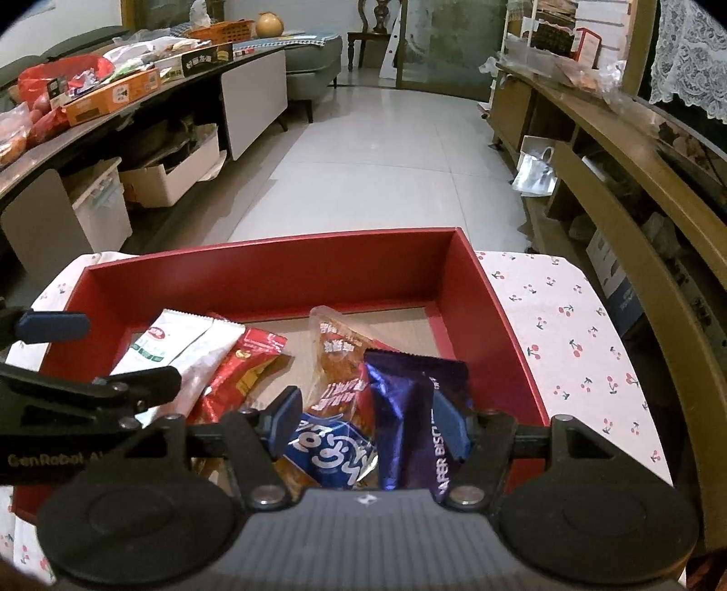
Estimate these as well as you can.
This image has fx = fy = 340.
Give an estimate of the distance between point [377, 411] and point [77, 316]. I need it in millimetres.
182 mm

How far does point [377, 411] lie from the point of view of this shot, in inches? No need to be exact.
7 in

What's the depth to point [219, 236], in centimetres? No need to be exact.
78 cm

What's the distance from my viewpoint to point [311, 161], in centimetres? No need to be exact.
107 cm

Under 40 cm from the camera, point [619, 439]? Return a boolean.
true

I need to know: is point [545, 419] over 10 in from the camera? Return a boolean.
false

